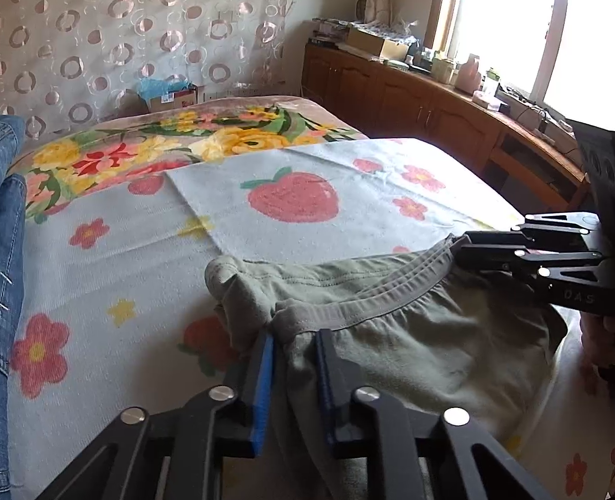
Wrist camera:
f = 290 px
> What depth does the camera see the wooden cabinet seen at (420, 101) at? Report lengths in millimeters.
Around 1284 mm.
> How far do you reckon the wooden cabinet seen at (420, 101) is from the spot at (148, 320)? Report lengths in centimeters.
Around 154.7 cm.
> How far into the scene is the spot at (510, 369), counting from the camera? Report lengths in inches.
Around 5.4 in.
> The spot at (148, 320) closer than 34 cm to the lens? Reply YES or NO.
YES.
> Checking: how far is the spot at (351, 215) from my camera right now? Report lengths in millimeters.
Around 232 mm.
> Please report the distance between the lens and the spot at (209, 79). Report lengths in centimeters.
Around 156.4 cm.
